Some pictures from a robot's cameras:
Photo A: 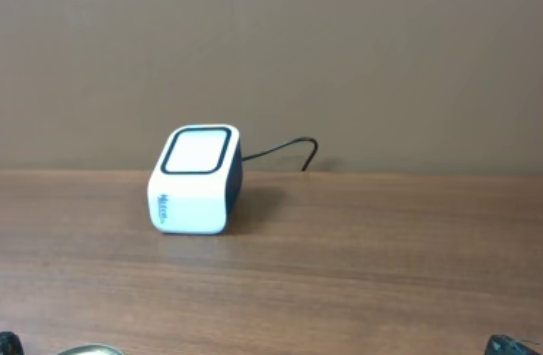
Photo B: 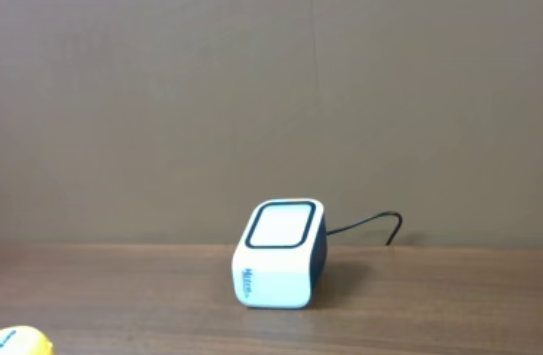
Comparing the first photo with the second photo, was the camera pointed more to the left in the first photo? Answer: no
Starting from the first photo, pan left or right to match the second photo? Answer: left
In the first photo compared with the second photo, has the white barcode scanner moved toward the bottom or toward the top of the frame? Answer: toward the top
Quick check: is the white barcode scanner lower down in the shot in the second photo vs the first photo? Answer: yes
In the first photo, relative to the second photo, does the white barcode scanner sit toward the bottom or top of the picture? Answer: top
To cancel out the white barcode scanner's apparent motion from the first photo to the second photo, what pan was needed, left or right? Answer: right
